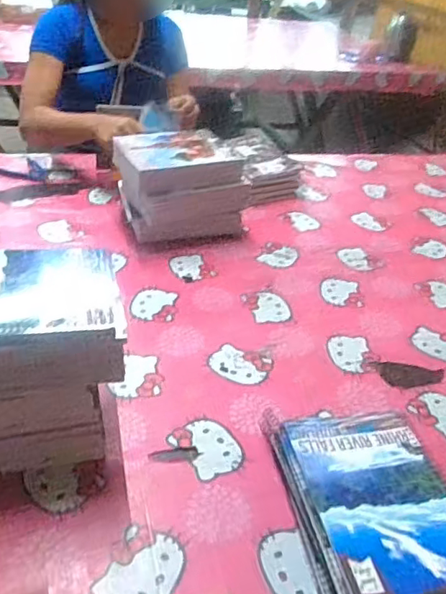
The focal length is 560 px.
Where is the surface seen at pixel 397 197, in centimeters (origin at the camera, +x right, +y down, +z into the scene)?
(42.1, -24.3, 133.8)

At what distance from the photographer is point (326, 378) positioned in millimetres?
803

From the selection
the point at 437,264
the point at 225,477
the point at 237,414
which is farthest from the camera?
the point at 437,264

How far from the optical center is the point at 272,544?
23.44 inches

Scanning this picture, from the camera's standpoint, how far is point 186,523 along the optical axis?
60.2cm

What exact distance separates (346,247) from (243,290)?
270mm

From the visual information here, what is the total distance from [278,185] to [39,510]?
83.3 cm

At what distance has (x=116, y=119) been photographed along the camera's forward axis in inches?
42.78

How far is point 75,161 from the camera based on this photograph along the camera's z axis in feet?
4.112

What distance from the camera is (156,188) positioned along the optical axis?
36.91 inches

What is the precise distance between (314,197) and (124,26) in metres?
0.645

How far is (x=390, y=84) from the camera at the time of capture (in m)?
2.602

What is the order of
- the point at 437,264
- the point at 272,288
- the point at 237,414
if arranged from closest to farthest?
the point at 237,414, the point at 272,288, the point at 437,264

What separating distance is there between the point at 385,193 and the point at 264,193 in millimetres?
337

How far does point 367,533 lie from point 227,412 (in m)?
0.217

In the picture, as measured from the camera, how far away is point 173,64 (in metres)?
1.421

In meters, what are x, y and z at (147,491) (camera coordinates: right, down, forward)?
(-0.081, 0.203, 0.621)

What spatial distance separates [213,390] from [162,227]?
1.190 feet

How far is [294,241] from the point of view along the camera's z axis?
1.094 meters

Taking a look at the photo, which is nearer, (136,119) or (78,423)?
(78,423)

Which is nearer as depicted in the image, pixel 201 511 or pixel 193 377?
pixel 201 511

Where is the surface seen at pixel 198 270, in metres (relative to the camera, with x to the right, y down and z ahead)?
(-0.043, -0.048, 0.972)

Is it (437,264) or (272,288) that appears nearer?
(272,288)
